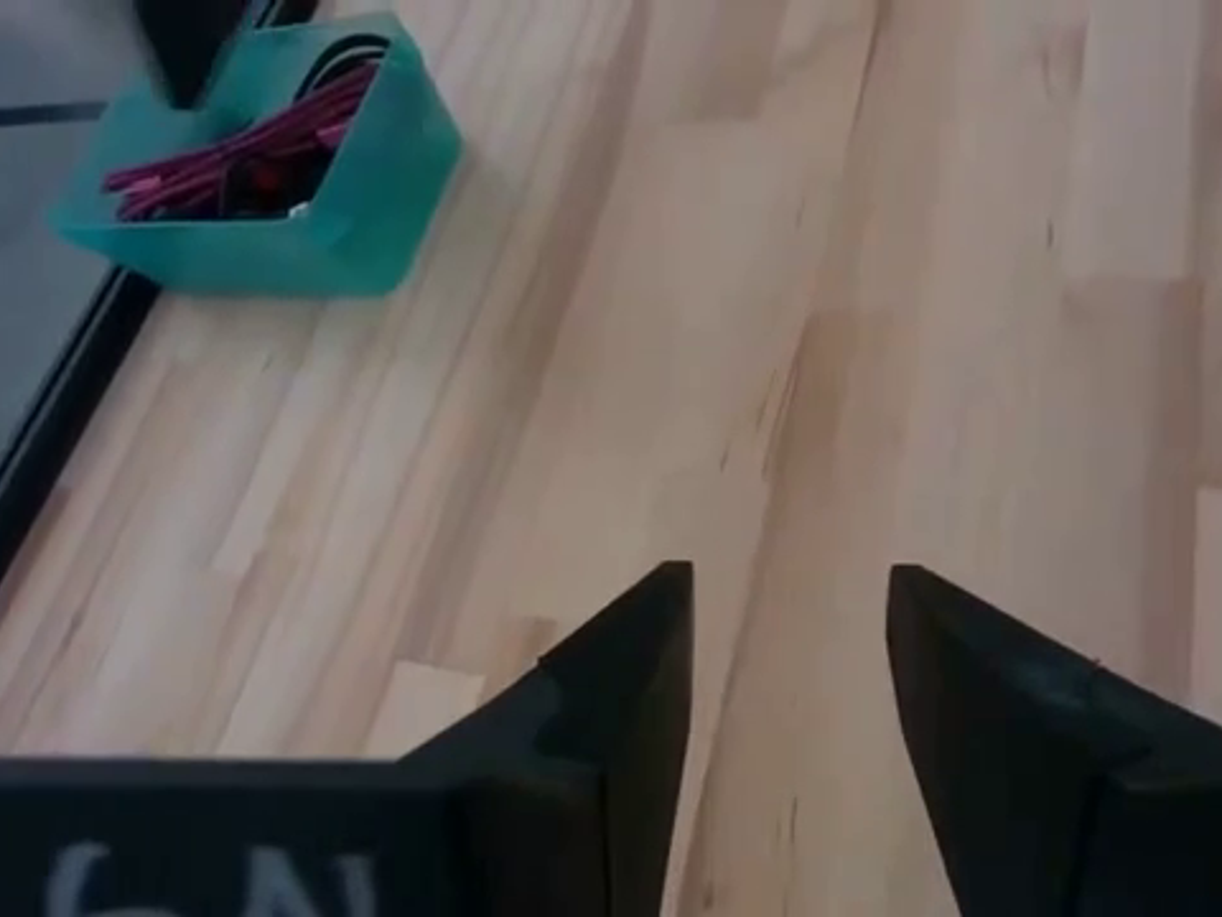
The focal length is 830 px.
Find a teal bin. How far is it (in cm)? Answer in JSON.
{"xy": [339, 250], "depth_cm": 38.2}
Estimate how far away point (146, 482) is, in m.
0.41
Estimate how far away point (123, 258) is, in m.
0.43
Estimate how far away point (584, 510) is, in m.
0.33
